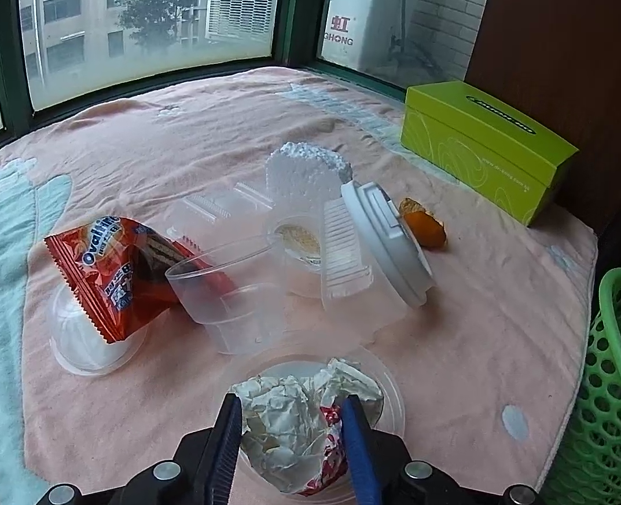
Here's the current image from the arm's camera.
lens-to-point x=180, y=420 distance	0.159 m.
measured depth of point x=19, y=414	0.138 m.
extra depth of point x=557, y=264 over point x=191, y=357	0.129 m.
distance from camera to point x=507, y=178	0.364 m.
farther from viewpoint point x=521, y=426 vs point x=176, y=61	Point x=176, y=61.
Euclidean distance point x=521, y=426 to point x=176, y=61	0.794 m.
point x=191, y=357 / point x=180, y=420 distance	0.040 m.
